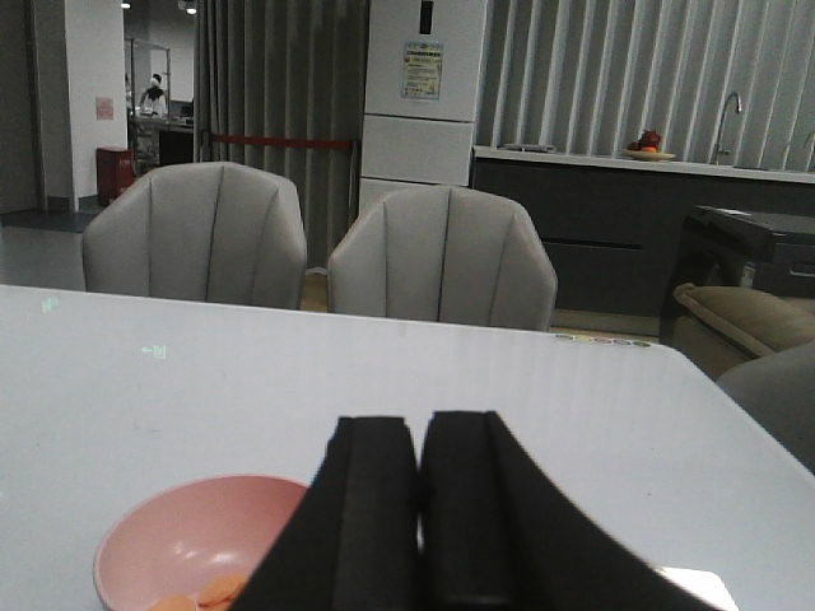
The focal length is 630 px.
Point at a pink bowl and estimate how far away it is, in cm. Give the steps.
Position in the image: (208, 528)
Edges: (180, 487), (216, 576)
Size in pixels = √((216 − 180)² + (576 − 487)²) = 96 px
Actual size ≈ 5.8 cm
Depth = focal length × actual size / size in pixels = 630 × 5.8 / 96 = 38.1 cm
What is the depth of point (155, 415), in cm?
60.0
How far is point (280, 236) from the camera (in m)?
1.31
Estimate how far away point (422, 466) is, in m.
0.11
